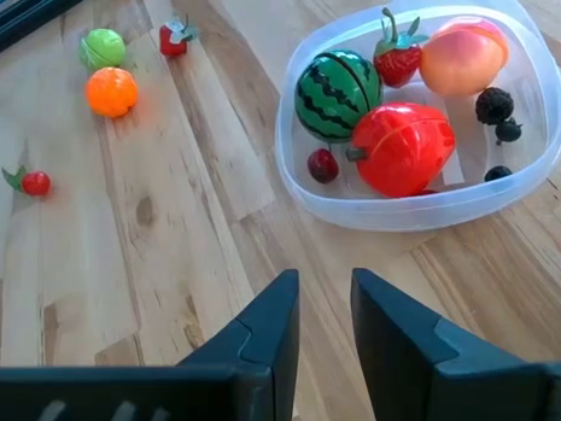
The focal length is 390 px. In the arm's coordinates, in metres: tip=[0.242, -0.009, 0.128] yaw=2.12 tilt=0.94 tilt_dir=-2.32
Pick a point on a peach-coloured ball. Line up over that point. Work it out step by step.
Peach-coloured ball: at (466, 48)
Spot straight below the gripper: (394, 369)
Gap right in the picture ≈ 0.077 m
Gap up in the picture ≈ 0.185 m
Picture right, in the arm's axes = (cos(yaw), sin(yaw)) = (cos(2.12), sin(2.12)) = (-0.522, 0.853)
Picture up, in the arm's axes = (-sin(yaw), cos(yaw)) = (-0.853, -0.522)
Move = gap right × picture right + gap up × picture up = 0.077 × (-0.522, 0.853) + 0.185 × (-0.853, -0.522) = (-0.198, -0.031) m
Target = tip + move = (0.242, -0.009) + (-0.198, -0.031) = (0.044, -0.040) m
Length of the move = √((-0.198)² + (-0.031)²) = 0.200 m
Lined up to begin with (within 0.02 m)? 0.200 ≥ 0.02, so no
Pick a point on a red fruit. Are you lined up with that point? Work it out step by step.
Red fruit: at (323, 164)
Spot straight below the gripper: (394, 369)
Gap right in the picture ≈ -0.030 m
Gap up in the picture ≈ 0.140 m
Picture right, in the arm's axes = (cos(yaw), sin(yaw)) = (cos(2.12), sin(2.12)) = (-0.522, 0.853)
Picture up, in the arm's axes = (-sin(yaw), cos(yaw)) = (-0.853, -0.522)
Move = gap right × picture right + gap up × picture up = -0.030 × (-0.522, 0.853) + 0.140 × (-0.853, -0.522) = (-0.104, -0.099) m
Target = tip + move = (0.242, -0.009) + (-0.104, -0.099) = (0.138, -0.108) m
Length of the move = √((-0.104)² + (-0.099)²) = 0.144 m
Lined up (within 0.02 m)? 0.144 ≥ 0.02, so no
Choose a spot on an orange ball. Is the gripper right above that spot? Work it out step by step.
Orange ball: at (111, 86)
Spot straight below the gripper: (394, 369)
Gap right in the picture ≈ -0.253 m
Gap up in the picture ≈ 0.292 m
Picture right, in the arm's axes = (cos(yaw), sin(yaw)) = (cos(2.12), sin(2.12)) = (-0.522, 0.853)
Picture up, in the arm's axes = (-sin(yaw), cos(yaw)) = (-0.853, -0.522)
Move = gap right × picture right + gap up × picture up = -0.253 × (-0.522, 0.853) + 0.292 × (-0.853, -0.522) = (-0.117, -0.368) m
Target = tip + move = (0.242, -0.009) + (-0.117, -0.368) = (0.125, -0.377) m
Length of the move = √((-0.117)² + (-0.368)²) = 0.386 m
Lined up (within 0.02 m)? 0.386 ≥ 0.02, so no
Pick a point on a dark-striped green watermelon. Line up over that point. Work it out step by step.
Dark-striped green watermelon: at (339, 82)
Spot straight below the gripper: (394, 369)
Gap right in the picture ≈ -0.007 m
Gap up in the picture ≈ 0.182 m
Picture right, in the arm's axes = (cos(yaw), sin(yaw)) = (cos(2.12), sin(2.12)) = (-0.522, 0.853)
Picture up, in the arm's axes = (-sin(yaw), cos(yaw)) = (-0.853, -0.522)
Move = gap right × picture right + gap up × picture up = -0.007 × (-0.522, 0.853) + 0.182 × (-0.853, -0.522) = (-0.152, -0.101) m
Target = tip + move = (0.242, -0.009) + (-0.152, -0.101) = (0.090, -0.110) m
Length of the move = √((-0.152)² + (-0.101)²) = 0.182 m
Lined up to begin with (within 0.02 m)? 0.182 ≥ 0.02, so no
